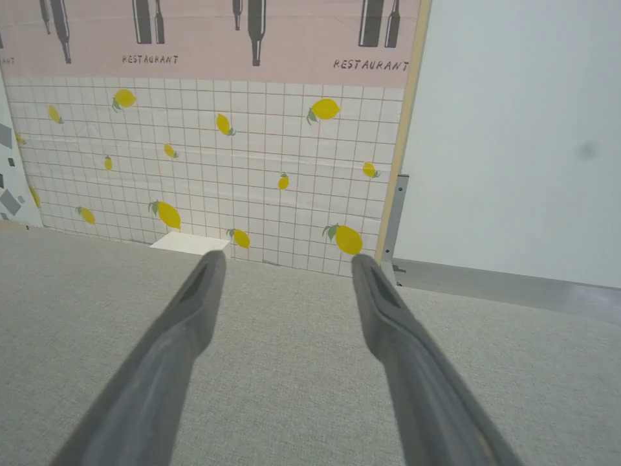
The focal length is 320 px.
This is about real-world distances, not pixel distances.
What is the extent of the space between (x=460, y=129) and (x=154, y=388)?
3.339 ft

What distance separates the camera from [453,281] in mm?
1109

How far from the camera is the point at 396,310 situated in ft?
0.275

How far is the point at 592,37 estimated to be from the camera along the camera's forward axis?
79.8 centimetres

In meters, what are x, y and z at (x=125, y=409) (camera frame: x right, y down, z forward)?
(-0.035, 0.033, 0.056)

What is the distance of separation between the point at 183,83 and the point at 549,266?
3.956 feet

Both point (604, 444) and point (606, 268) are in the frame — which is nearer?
point (604, 444)

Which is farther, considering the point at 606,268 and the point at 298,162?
the point at 606,268

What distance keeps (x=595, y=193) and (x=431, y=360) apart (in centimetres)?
115.3

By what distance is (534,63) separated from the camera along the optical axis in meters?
0.836

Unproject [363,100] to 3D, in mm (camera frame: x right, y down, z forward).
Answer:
(129, -324, 794)

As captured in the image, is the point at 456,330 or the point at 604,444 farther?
the point at 456,330

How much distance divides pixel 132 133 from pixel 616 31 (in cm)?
128.9

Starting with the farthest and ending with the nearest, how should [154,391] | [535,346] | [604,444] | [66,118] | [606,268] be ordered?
[606,268] > [66,118] > [535,346] > [604,444] > [154,391]

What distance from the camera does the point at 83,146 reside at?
95.7 centimetres

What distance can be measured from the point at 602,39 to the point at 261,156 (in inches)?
34.72

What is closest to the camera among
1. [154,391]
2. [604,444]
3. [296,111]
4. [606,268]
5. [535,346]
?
[154,391]

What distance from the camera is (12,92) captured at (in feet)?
3.000

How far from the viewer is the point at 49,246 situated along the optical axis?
45.3 centimetres

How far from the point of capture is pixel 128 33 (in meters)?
0.800

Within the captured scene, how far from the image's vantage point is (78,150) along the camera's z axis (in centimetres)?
96.6

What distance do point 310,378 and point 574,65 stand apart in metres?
1.009

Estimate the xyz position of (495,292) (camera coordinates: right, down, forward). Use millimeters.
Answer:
(595, 191, 1091)
